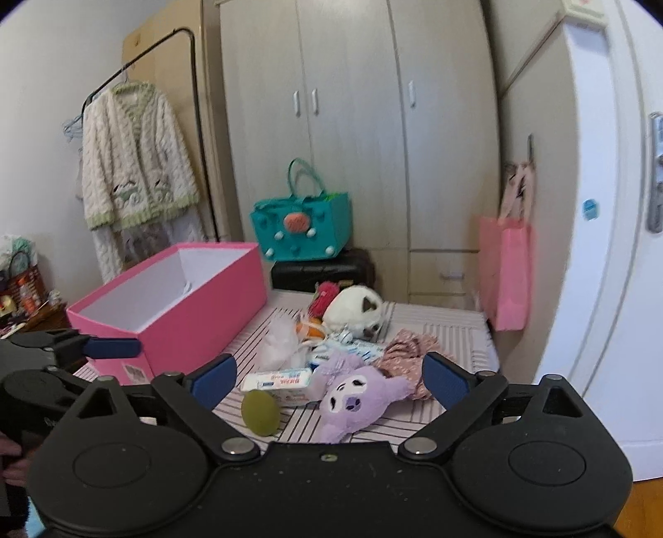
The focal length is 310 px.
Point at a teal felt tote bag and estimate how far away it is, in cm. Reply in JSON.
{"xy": [295, 228], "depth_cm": 100.9}
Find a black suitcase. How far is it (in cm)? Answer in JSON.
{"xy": [351, 267], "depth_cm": 104.1}
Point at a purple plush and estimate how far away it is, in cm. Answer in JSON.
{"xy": [357, 397], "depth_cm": 28.1}
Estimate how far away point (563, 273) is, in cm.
45.4
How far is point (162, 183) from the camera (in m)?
1.19
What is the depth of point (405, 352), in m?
0.32
